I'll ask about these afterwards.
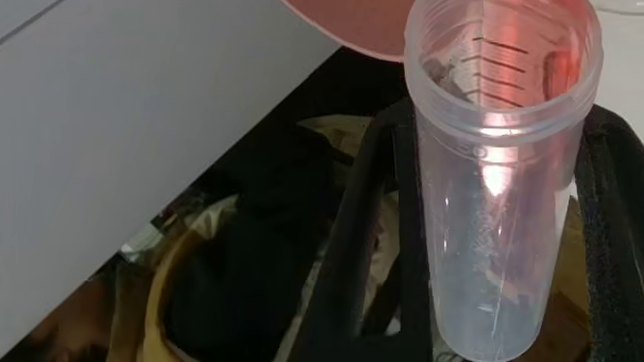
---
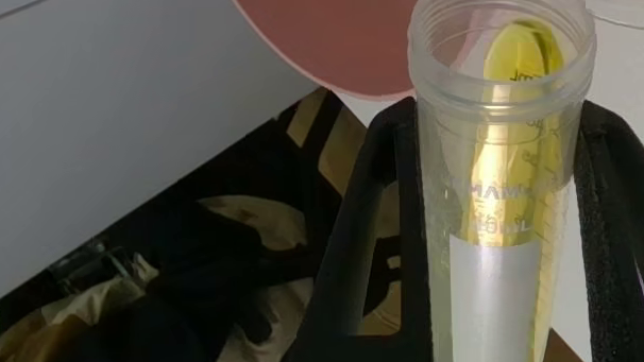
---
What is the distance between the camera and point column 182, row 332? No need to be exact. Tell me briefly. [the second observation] About 0.98m from the camera.
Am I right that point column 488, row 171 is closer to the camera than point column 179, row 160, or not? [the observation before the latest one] Yes
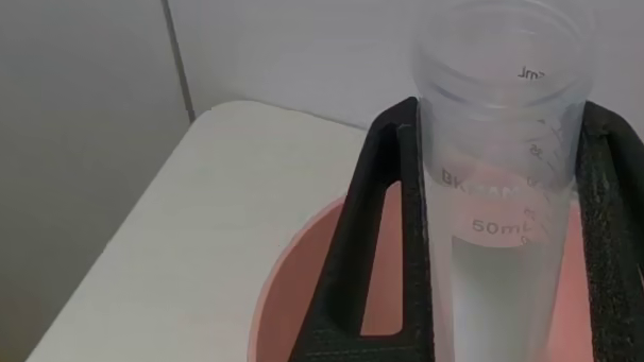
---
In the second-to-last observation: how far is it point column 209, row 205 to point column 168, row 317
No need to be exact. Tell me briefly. Approximately 0.19m.
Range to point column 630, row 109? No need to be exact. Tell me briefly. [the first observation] Estimated at 0.30m.
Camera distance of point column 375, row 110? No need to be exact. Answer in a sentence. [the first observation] The camera is 1.16m from point column 375, row 110.
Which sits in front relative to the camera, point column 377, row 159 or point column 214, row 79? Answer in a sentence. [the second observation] It looks like point column 377, row 159 is nearer.
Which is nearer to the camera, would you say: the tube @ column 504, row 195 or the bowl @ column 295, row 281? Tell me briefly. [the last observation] Closer: the tube
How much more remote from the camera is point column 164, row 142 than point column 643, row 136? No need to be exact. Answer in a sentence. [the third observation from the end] The gap is 0.35m.
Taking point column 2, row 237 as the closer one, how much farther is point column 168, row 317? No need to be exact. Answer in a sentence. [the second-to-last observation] The gap is 0.36m.
